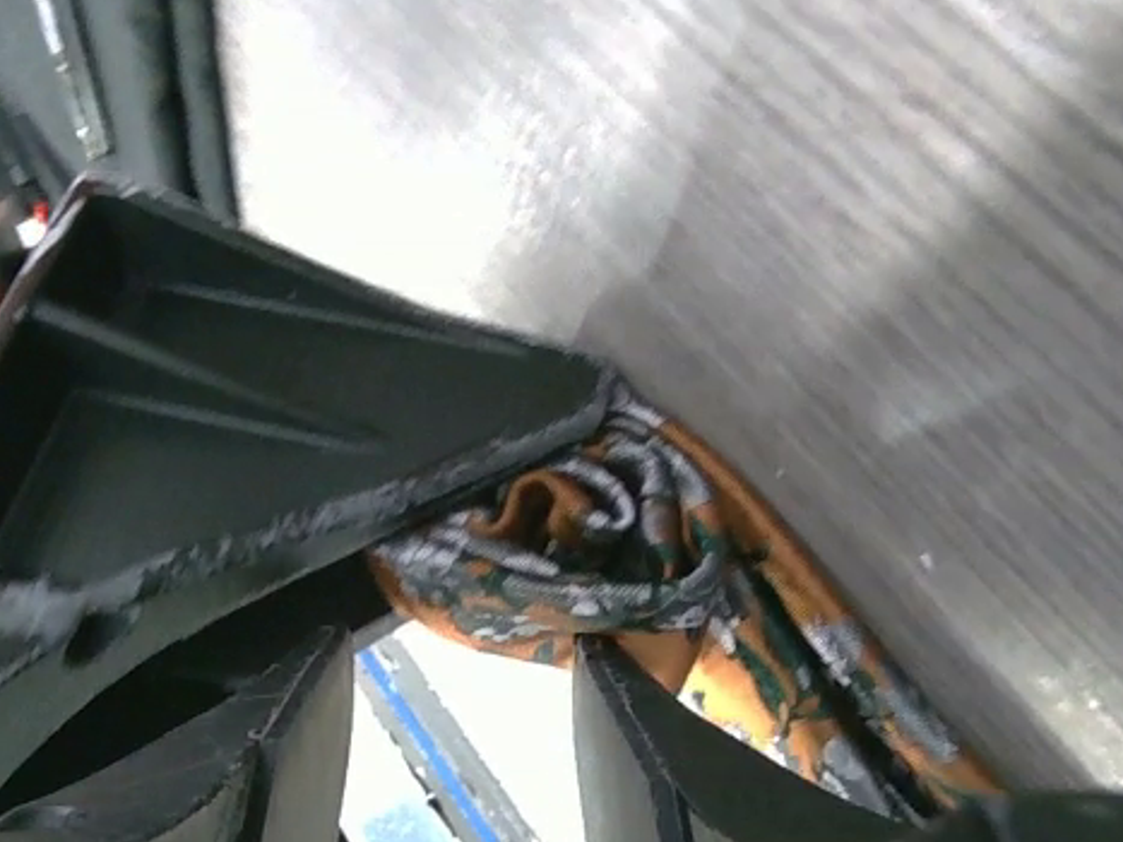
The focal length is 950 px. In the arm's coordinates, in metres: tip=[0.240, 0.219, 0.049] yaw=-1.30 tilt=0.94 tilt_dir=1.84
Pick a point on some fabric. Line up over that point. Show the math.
Fabric: at (633, 540)
Spot straight below the gripper: (476, 640)
Error right in the picture ≈ 0.011 m
Error up in the picture ≈ 0.020 m
Picture right, in the arm's axes = (cos(yaw), sin(yaw)) = (cos(-1.30), sin(-1.30)) = (0.267, -0.964)
Picture up, in the arm's axes = (-sin(yaw), cos(yaw)) = (0.964, 0.267)
Move = error right × picture right + error up × picture up = 0.011 × (0.267, -0.964) + 0.020 × (0.964, 0.267) = (0.022, -0.005) m
Goal = tip + move = (0.240, 0.219) + (0.022, -0.005) = (0.262, 0.214) m
Distance to move = √(0.022² + (-0.005)²) = 0.023 m
Lined up before moving (within 0.02 m)? 0.023 ≥ 0.02, so no
